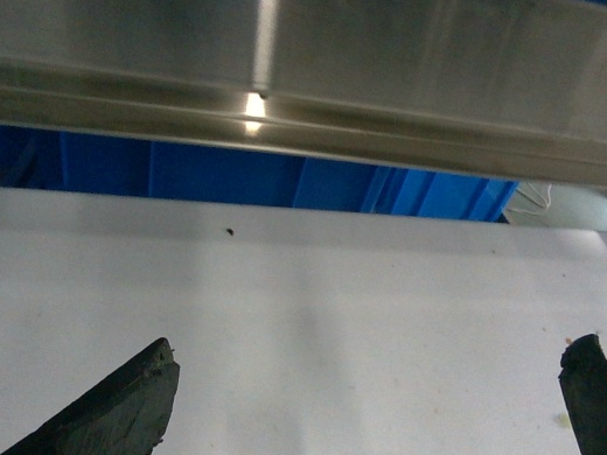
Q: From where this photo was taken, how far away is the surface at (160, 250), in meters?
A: It's about 0.283 m away.
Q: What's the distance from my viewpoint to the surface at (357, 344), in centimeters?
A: Depth: 26.7 cm.
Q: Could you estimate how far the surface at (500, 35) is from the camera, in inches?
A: Roughly 8.5 in.
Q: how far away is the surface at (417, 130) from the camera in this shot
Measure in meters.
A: About 0.252 m from the camera.
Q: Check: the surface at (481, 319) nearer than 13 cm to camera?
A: no
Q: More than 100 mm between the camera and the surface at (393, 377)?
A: yes
